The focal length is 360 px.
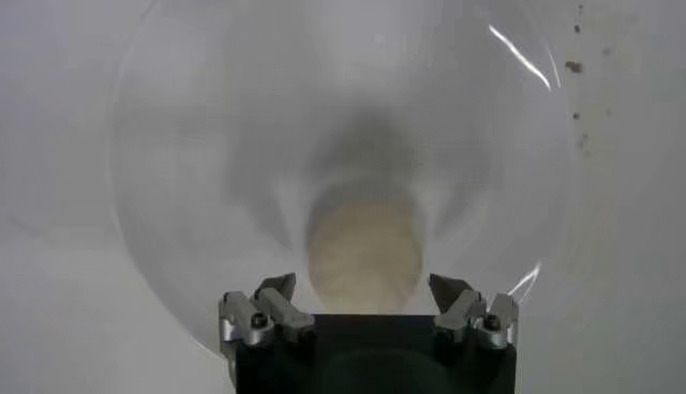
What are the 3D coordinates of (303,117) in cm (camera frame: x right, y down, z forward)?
(-3.0, -5.8, 24.7)

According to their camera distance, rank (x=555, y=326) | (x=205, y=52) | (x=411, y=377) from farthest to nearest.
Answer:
(x=555, y=326) → (x=205, y=52) → (x=411, y=377)

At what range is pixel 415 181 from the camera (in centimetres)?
26.0

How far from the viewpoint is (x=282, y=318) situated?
0.151 meters

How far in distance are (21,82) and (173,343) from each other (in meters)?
0.199

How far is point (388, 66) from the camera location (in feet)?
0.826

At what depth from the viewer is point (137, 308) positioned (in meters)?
0.245

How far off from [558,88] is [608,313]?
0.193 meters

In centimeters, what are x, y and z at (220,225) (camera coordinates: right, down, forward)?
(-8.8, 1.7, 24.5)

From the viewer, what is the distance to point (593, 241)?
0.937ft

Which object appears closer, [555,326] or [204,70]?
[204,70]

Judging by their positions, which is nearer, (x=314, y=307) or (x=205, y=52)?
(x=205, y=52)

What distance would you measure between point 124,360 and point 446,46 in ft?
1.037

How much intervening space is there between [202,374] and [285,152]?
0.172 metres

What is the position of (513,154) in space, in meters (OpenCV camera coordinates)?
(0.124, -0.034, 0.262)

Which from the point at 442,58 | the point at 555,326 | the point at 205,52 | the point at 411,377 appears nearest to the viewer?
the point at 411,377

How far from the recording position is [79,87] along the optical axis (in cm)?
23.4

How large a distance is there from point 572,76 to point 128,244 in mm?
353

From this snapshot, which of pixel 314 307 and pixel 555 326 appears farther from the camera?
pixel 555 326

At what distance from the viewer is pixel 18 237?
233 millimetres

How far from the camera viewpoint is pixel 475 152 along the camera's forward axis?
0.264 metres

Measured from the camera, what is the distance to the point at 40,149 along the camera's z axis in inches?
9.15

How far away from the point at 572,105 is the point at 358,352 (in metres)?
0.260
